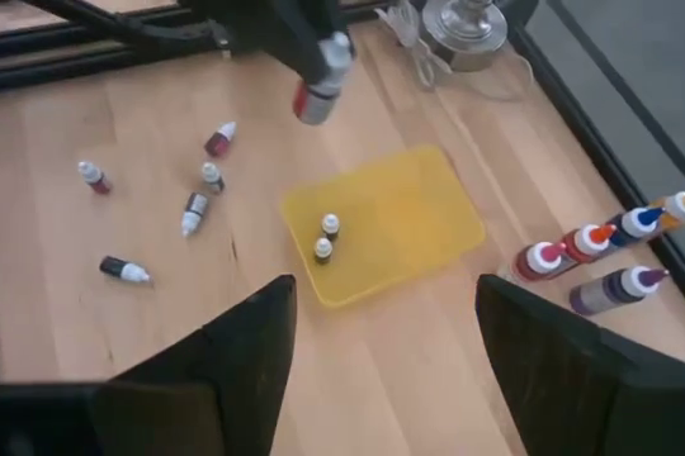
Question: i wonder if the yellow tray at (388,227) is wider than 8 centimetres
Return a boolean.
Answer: True

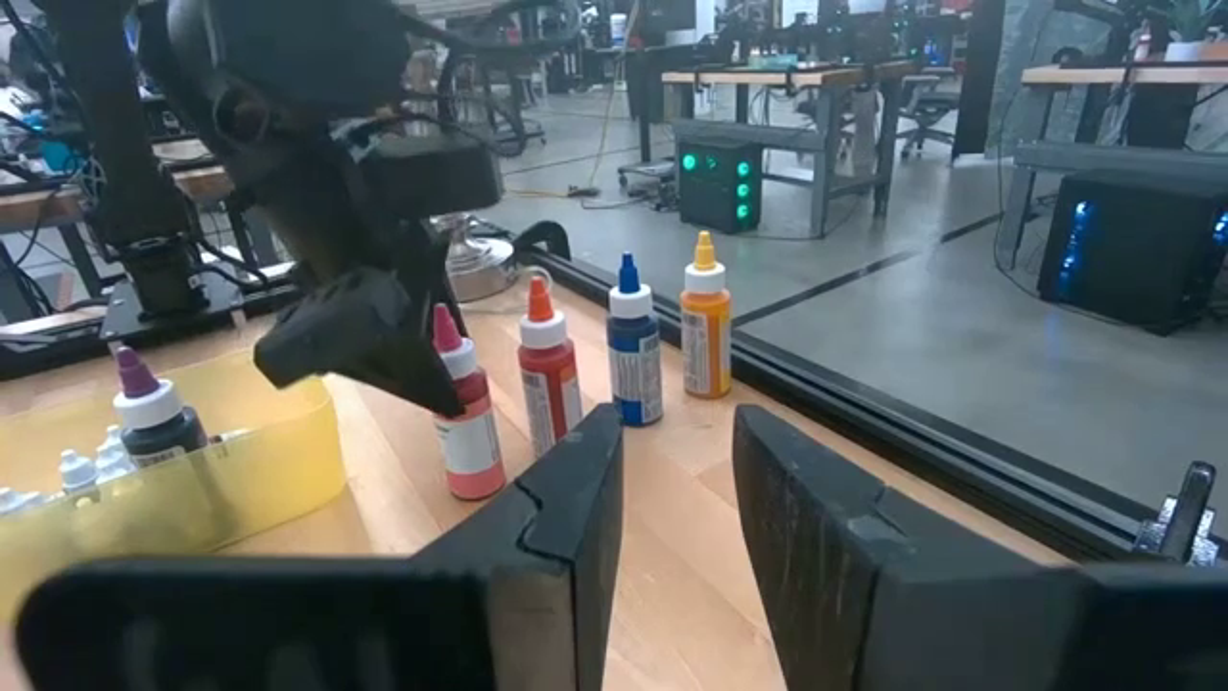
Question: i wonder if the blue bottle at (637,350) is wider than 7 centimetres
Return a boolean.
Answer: False

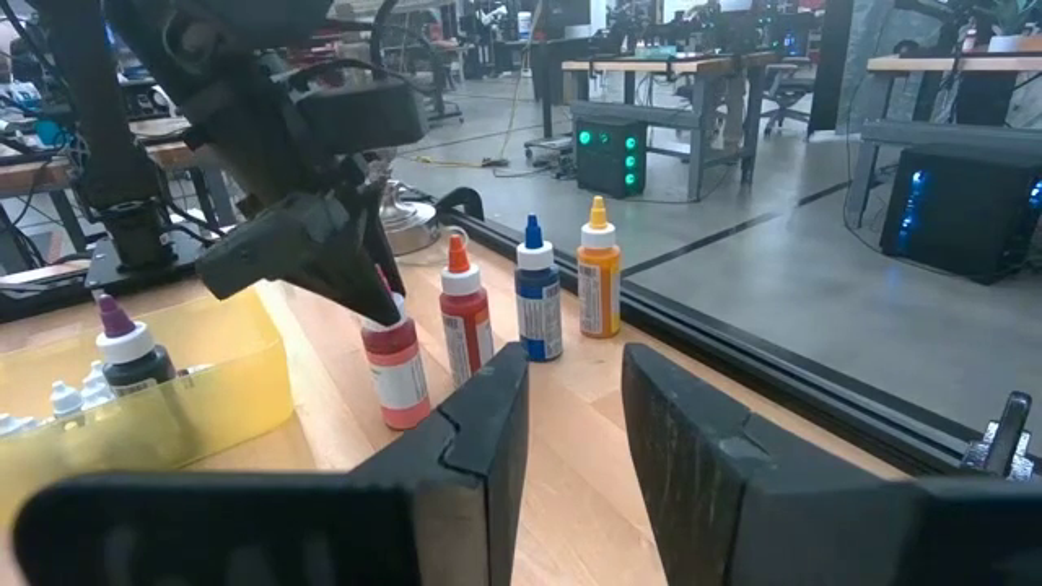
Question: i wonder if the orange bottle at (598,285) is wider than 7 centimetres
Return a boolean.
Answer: False

